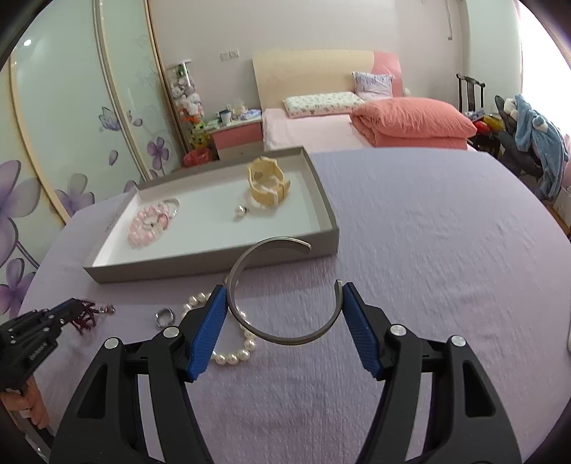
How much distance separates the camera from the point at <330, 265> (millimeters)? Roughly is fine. approx. 205 millimeters
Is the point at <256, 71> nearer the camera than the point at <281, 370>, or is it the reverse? the point at <281, 370>
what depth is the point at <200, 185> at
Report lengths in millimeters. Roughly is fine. approx. 352 millimeters
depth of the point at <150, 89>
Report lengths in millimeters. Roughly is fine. approx. 1337 millimeters
